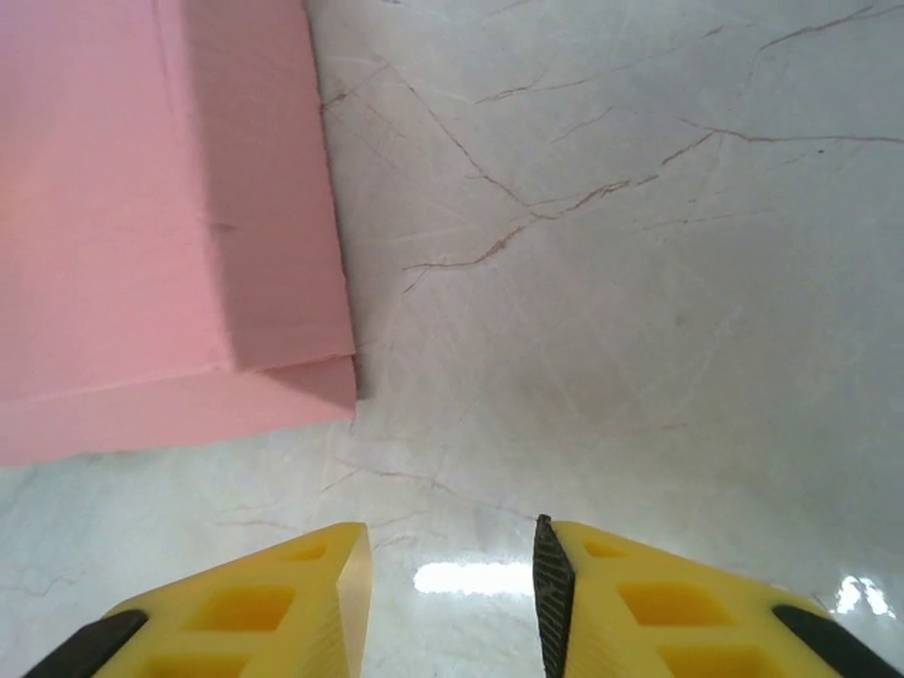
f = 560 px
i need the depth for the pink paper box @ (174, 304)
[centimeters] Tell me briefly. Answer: 10.2 cm or so.
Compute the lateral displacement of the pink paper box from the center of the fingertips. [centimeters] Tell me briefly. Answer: Looks like 5.1 cm left.
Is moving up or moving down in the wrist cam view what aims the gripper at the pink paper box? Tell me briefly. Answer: Up, toward the pink paper box.
